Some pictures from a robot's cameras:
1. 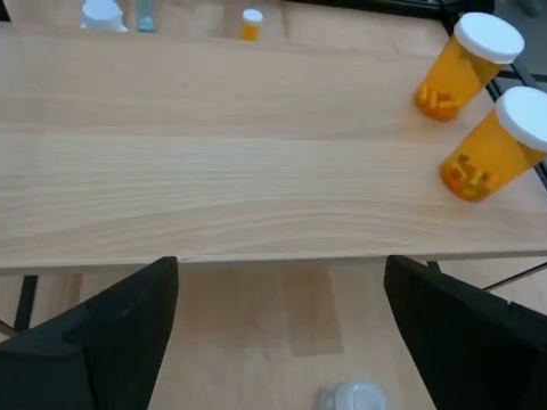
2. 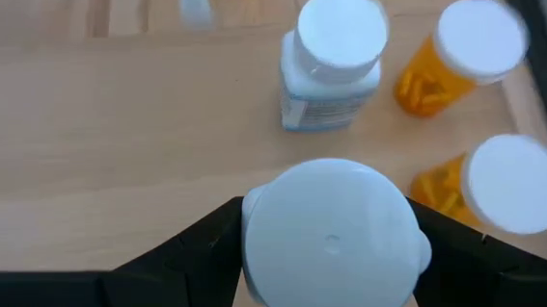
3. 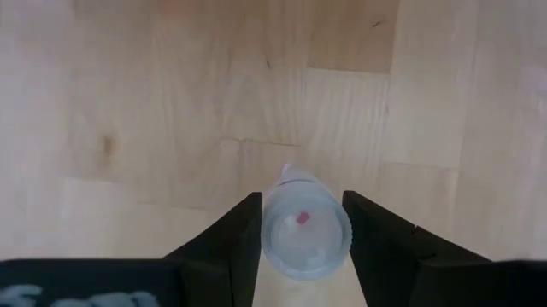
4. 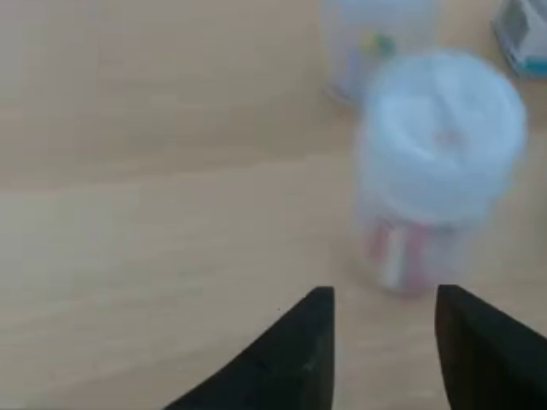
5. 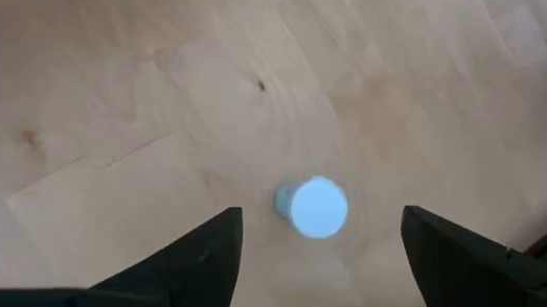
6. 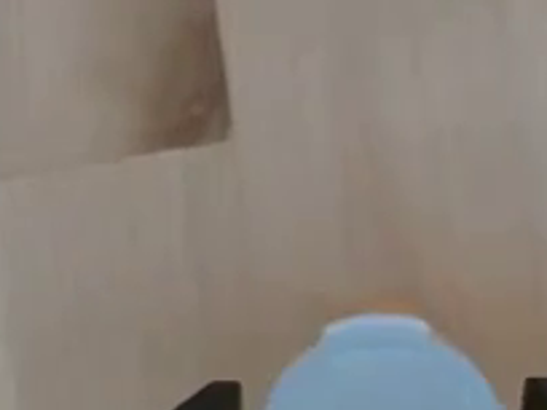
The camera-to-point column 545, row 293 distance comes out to 14.0 centimeters.
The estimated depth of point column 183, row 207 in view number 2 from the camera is 19.0 centimeters.
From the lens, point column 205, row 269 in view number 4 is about 15.3 centimeters away.
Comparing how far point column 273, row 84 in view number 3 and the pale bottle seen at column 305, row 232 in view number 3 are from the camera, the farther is point column 273, row 84 in view number 3.
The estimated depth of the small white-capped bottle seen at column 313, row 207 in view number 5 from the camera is 14.5 centimeters.
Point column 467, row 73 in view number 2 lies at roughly 14.8 centimeters from the camera.
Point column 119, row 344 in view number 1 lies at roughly 6.7 centimeters from the camera.
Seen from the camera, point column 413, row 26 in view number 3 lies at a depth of 15.5 centimeters.
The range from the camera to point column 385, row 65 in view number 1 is 32.1 centimeters.
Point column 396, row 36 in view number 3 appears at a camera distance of 15.5 centimeters.
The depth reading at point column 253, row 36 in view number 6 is 14.9 centimeters.
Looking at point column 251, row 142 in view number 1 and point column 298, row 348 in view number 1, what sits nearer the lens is point column 251, row 142 in view number 1.
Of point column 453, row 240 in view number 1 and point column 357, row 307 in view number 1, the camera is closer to point column 453, row 240 in view number 1.
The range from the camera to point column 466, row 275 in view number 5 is 7.1 centimeters.
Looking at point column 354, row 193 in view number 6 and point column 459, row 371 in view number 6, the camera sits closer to point column 459, row 371 in view number 6.
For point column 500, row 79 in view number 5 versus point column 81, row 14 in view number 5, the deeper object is point column 500, row 79 in view number 5.
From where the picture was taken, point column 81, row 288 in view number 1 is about 30.8 centimeters away.
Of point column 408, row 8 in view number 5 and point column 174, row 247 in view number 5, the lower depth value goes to point column 174, row 247 in view number 5.
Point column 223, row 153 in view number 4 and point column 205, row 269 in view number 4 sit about 4.0 centimeters from each other.
